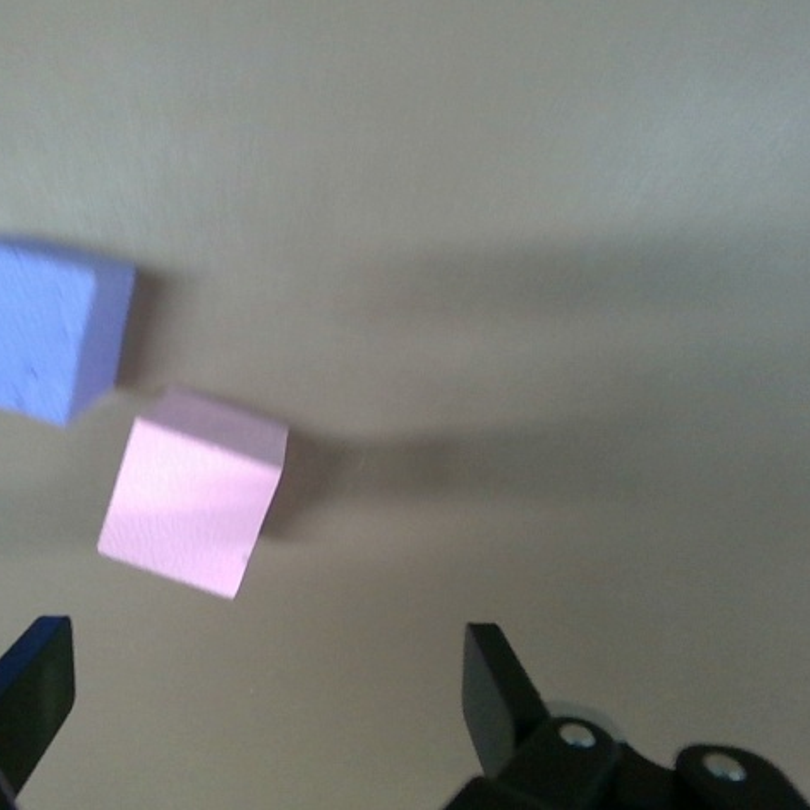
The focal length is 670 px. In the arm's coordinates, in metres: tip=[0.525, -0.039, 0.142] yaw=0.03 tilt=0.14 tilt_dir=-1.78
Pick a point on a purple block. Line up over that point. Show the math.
Purple block: pixel (24, 325)
Where the gripper would land: (299, 464)
Error right in the image ≈ -0.094 m
Error up in the image ≈ 0.075 m
Image right, in the arm's axes = (cos(yaw), sin(yaw)) = (cos(0.03), sin(0.03)) = (1.000, 0.030)
Image up, in the arm's axes = (-sin(yaw), cos(yaw)) = (-0.030, 1.000)
Move = error right × image right + error up × image up = -0.094 × (1.000, 0.030) + 0.075 × (-0.030, 1.000) = (-0.096, 0.072) m
New position = tip + move = (0.525, -0.039) + (-0.096, 0.072) = (0.429, 0.033) m
Length of the move = √((-0.096)² + 0.072²) = 0.120 m
Lined up already (within 0.02 m)? 0.120 ≥ 0.02, so no
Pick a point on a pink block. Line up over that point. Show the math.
Pink block: pixel (199, 471)
Where the gripper would land: (299, 464)
Error right in the image ≈ -0.033 m
Error up in the image ≈ 0.019 m
Image right, in the arm's axes = (cos(yaw), sin(yaw)) = (cos(0.03), sin(0.03)) = (1.000, 0.030)
Image up, in the arm's axes = (-sin(yaw), cos(yaw)) = (-0.030, 1.000)
Move = error right × image right + error up × image up = -0.033 × (1.000, 0.030) + 0.019 × (-0.030, 1.000) = (-0.034, 0.018) m
New position = tip + move = (0.525, -0.039) + (-0.034, 0.018) = (0.491, -0.021) m
Length of the move = √((-0.034)² + 0.018²) = 0.038 m
Lined up already (within 0.02 m)? 0.038 ≥ 0.02, so no
